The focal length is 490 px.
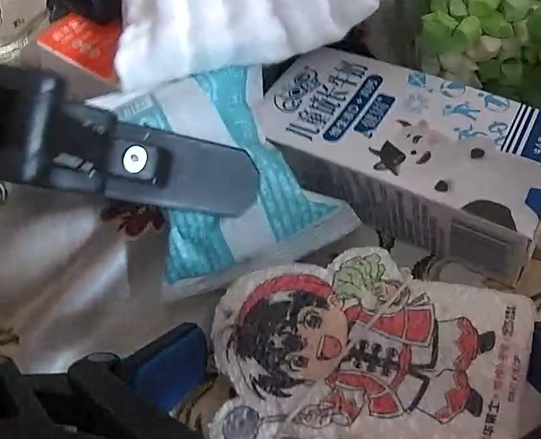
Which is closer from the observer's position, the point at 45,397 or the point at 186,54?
the point at 45,397

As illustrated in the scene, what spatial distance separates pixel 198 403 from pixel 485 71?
15.9cm

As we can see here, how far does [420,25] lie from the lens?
0.17m

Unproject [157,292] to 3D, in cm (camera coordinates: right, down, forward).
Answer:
(-4.2, 2.7, 17.8)

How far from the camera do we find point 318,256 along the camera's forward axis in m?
0.17

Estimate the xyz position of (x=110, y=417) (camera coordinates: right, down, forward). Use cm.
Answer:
(-2.7, 3.2, 7.3)

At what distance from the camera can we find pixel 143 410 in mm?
74

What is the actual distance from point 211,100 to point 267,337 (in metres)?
0.08

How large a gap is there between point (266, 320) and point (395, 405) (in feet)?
0.13

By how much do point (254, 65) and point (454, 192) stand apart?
0.09 metres

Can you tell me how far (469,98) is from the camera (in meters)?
0.16

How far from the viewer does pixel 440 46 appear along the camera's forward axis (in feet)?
0.56

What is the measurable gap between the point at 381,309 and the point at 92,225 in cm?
12.7

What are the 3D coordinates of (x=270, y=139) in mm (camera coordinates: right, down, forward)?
(0, -29, 176)

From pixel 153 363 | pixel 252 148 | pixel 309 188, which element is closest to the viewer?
pixel 153 363

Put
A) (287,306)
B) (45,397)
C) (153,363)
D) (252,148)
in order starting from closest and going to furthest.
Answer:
(45,397) < (153,363) < (287,306) < (252,148)

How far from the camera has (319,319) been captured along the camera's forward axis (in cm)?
12.2

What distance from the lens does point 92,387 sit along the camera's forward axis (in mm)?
81

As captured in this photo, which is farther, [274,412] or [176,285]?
[176,285]

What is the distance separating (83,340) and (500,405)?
14.2cm

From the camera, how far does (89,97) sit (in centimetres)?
19.7

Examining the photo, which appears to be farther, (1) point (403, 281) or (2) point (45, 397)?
(1) point (403, 281)

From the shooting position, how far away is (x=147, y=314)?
175 millimetres
